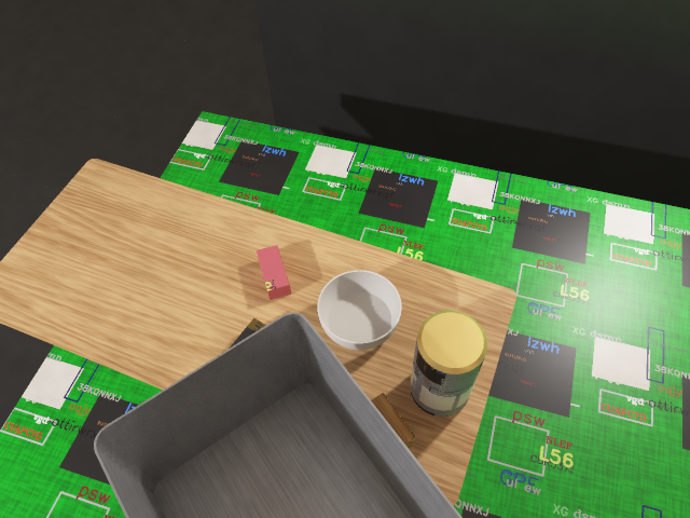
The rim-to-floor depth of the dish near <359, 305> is 3.3 centimeters.
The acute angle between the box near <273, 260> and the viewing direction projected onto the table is 15°.
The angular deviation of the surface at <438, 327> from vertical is 90°.
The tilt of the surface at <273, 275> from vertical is 90°.
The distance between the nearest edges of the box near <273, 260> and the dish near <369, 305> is 4.5 centimeters.
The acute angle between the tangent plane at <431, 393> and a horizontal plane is 90°.
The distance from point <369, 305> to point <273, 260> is 13.1 centimeters.
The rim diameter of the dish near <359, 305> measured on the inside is 9.2 centimeters.
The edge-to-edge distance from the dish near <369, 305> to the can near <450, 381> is 4.1 centimeters.
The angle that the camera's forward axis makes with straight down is 34°.
